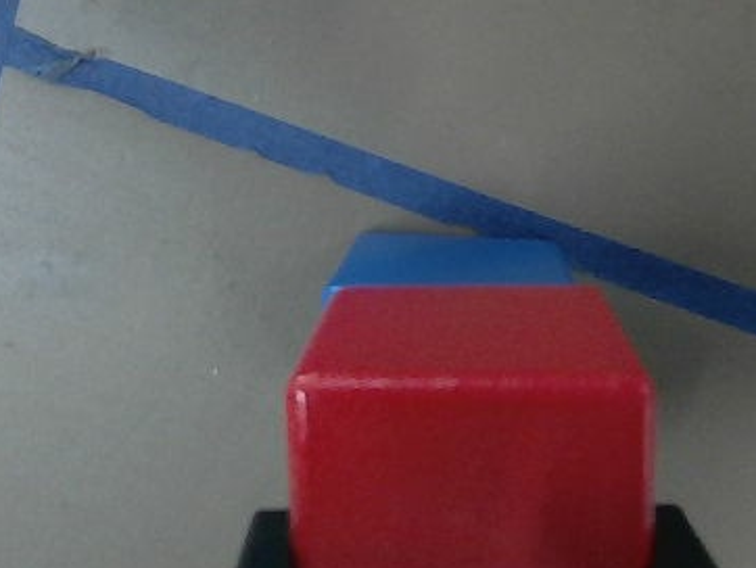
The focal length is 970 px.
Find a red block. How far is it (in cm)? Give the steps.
Position in the image: (468, 420)
Edges: (293, 493), (650, 493)
Size in pixels = 650 − 293 = 357 px
Actual size ≈ 4.9 cm
Distance = focal length × actual size / size in pixels = 970 × 4.9 / 357 = 13.3 cm
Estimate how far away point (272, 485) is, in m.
0.246
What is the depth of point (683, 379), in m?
0.232
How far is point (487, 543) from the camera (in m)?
0.135
